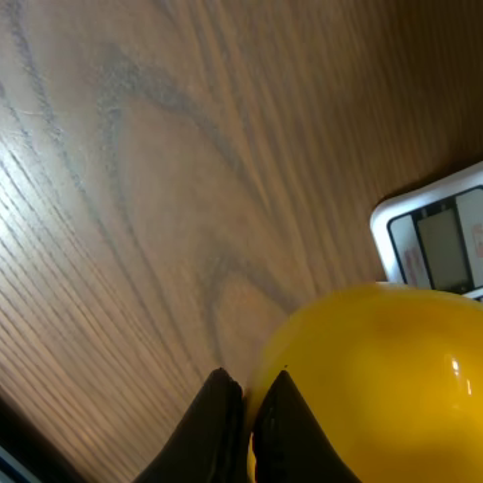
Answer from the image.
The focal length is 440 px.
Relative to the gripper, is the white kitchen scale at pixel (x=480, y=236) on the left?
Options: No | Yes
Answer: No
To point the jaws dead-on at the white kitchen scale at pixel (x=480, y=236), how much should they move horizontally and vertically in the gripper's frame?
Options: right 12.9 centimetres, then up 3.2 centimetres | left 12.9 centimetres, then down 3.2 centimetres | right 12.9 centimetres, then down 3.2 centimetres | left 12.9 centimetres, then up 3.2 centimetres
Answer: right 12.9 centimetres, then down 3.2 centimetres
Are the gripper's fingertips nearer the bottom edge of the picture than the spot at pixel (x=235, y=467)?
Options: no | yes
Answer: no
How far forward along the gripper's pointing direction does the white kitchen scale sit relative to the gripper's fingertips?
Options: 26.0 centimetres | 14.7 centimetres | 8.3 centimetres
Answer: 14.7 centimetres
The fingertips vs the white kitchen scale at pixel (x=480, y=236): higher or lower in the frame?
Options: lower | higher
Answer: lower
